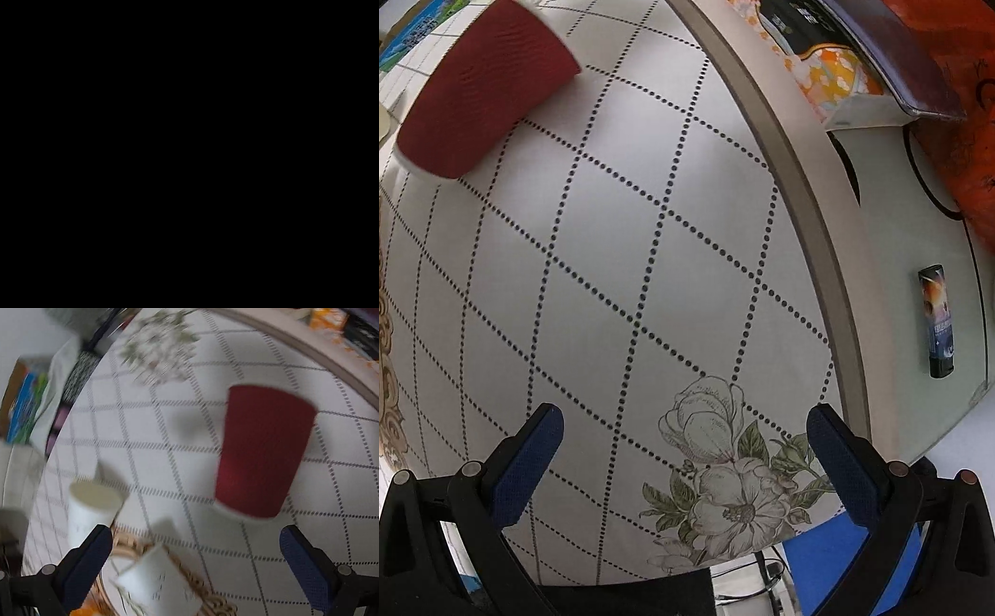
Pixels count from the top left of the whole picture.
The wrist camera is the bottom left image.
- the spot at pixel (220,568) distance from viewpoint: 0.221m
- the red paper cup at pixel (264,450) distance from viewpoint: 0.155m
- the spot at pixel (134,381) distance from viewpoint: 0.287m
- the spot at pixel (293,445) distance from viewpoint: 0.151m
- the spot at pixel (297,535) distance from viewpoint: 0.091m
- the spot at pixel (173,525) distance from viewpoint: 0.246m
